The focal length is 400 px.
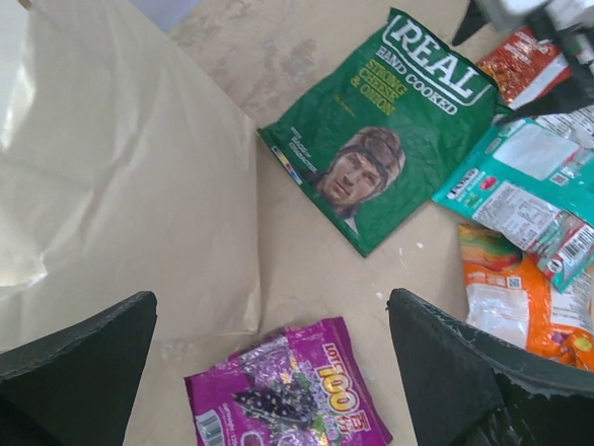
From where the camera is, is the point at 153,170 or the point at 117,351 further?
the point at 153,170

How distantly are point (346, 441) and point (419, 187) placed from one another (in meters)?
0.27

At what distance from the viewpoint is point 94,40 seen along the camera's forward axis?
238 millimetres

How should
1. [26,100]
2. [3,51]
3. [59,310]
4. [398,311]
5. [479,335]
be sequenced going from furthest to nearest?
1. [3,51]
2. [59,310]
3. [26,100]
4. [398,311]
5. [479,335]

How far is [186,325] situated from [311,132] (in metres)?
0.28

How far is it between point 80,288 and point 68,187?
5.9 cm

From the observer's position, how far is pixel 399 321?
13.4cm

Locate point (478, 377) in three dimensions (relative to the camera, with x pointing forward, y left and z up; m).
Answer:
(0.080, -0.037, -0.032)

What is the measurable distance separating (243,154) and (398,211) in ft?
0.60

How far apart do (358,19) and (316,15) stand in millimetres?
58

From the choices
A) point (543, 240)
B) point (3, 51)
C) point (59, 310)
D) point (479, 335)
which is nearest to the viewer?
point (479, 335)

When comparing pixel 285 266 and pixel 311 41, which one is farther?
pixel 311 41

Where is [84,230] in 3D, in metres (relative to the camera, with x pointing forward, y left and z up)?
(0.224, 0.122, -0.004)

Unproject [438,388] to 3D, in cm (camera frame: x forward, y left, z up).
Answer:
(10.0, -3.6, -4.3)

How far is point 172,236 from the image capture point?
11.61 inches

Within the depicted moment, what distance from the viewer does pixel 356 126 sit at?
474 millimetres

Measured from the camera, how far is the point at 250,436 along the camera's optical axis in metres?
0.36

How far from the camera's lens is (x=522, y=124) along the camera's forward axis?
1.420 feet

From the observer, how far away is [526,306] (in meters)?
0.37

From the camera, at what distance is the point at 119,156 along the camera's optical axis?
0.24m

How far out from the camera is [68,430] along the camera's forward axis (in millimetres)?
87

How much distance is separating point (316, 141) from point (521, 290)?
10.82 inches

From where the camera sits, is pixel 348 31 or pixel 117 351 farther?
pixel 348 31
